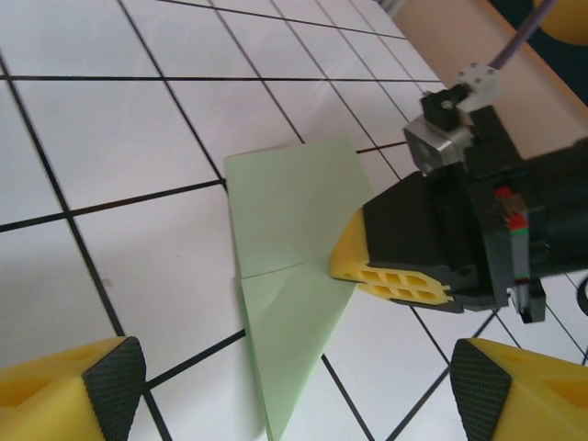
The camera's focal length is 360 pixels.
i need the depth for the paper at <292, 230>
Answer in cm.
27.0 centimetres.

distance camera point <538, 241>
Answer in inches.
5.6 inches.

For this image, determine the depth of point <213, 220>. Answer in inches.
9.4 inches.

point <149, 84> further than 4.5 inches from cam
Yes.

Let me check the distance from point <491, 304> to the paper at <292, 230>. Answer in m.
0.141 metres.

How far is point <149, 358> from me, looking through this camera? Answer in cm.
17.9 centimetres.

